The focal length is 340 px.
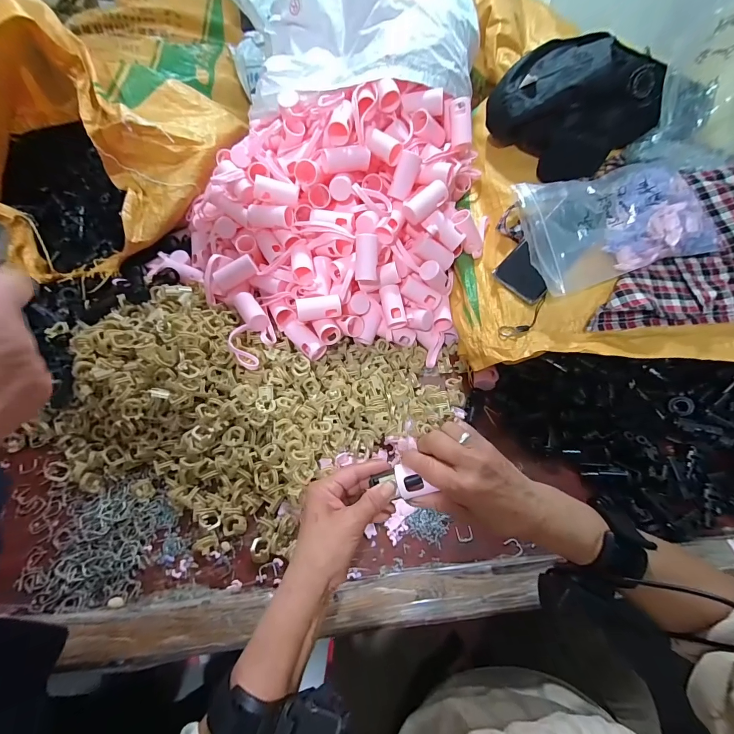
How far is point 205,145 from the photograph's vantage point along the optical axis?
1.941 feet

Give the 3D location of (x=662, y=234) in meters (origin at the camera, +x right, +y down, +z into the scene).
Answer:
(0.380, -0.170, 0.441)

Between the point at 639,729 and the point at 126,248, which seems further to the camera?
the point at 126,248

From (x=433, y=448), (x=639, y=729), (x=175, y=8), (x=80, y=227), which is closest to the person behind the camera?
(x=433, y=448)

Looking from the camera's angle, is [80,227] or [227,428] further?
[80,227]

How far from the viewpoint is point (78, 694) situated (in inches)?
25.39

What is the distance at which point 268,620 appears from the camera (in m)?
0.26

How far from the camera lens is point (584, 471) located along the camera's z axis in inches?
17.67

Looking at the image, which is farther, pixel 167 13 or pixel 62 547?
pixel 167 13

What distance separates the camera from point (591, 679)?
388 millimetres

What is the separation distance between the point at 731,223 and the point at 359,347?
527 millimetres

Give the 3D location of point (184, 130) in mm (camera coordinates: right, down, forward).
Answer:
(-313, -407, 591)

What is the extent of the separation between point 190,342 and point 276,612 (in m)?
0.34

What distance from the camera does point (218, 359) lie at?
473mm

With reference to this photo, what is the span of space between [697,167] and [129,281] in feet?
2.83

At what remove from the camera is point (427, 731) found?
31.4 centimetres

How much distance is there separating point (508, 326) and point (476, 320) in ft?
0.15

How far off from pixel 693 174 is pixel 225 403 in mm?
726

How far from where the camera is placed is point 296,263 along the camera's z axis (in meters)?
0.48

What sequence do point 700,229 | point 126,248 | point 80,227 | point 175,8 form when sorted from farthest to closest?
point 175,8 > point 80,227 > point 126,248 > point 700,229

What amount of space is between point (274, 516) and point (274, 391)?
0.525ft

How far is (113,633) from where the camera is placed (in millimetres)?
346

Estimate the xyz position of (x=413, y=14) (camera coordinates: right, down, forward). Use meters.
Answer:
(0.065, -0.494, 0.481)
